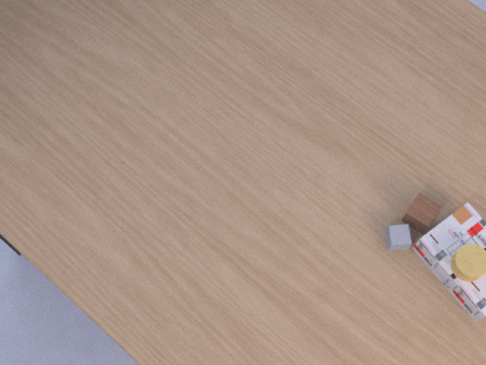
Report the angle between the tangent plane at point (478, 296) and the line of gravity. 90°
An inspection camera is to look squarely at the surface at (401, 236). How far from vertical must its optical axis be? 0°
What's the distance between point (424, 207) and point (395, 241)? 6 centimetres
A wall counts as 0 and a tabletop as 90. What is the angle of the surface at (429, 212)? 90°
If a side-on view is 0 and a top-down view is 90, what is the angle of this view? 69°
